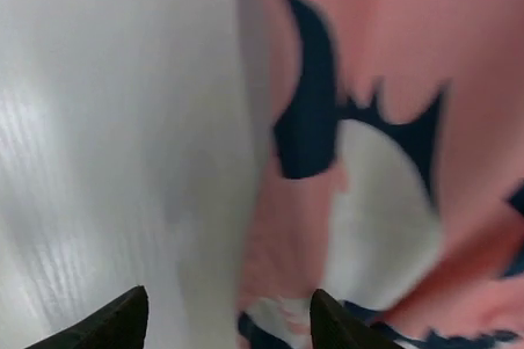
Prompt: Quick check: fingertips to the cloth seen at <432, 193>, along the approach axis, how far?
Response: about 25 mm

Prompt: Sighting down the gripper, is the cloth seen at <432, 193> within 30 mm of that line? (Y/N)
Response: N

